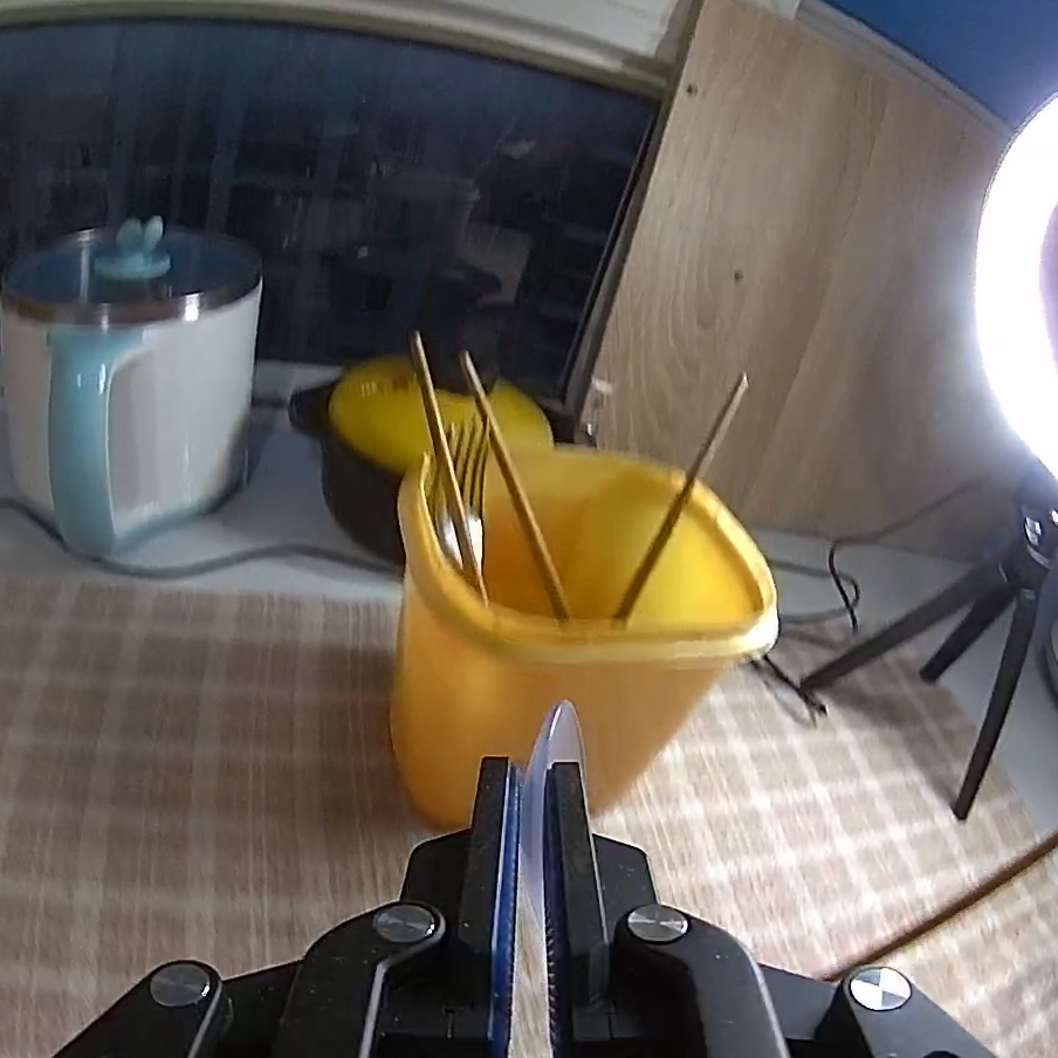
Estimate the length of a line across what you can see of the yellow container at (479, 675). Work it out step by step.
True span ≈ 17.1 cm
Edge pixels: (555, 447), (601, 808)
Apparent span = √((601 - 555)² + (808 - 447)²) = 364 px
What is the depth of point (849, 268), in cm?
49.1
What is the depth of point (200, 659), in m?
0.349
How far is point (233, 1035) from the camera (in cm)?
6.3
